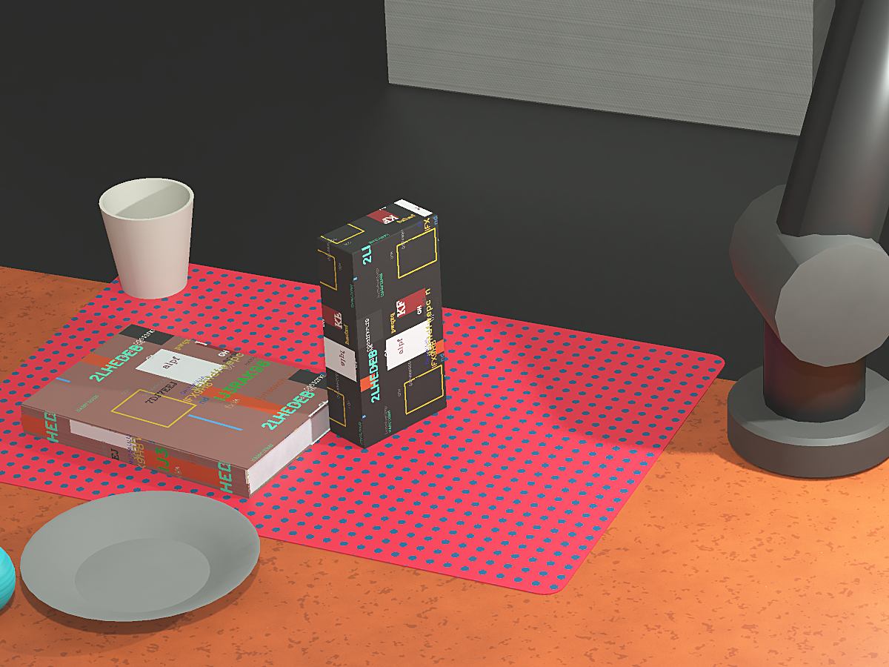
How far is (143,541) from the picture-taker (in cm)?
238.2

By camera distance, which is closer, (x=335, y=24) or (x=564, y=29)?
(x=564, y=29)

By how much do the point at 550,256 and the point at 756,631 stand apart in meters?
2.23

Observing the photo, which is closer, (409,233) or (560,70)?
(409,233)

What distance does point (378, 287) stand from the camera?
7.999 feet

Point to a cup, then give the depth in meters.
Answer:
(150, 235), 2.679 meters

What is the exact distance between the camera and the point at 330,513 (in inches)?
94.90

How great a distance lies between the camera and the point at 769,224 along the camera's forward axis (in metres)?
2.40

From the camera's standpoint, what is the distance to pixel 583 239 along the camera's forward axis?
450.0cm

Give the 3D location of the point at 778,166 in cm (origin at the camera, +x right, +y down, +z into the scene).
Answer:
(48.1, -24.1, 467.6)

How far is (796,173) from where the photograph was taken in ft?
7.76

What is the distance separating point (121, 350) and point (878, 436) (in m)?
0.61

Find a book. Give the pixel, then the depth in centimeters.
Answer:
[184, 410], 250.1 centimeters

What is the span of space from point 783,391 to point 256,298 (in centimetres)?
50.4

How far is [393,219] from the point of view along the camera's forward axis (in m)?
2.45

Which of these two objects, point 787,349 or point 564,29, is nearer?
point 787,349

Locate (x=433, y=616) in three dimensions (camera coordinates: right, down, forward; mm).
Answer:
(-8, 199, 2287)

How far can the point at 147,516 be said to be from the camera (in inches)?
94.34

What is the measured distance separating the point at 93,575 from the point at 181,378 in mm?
249
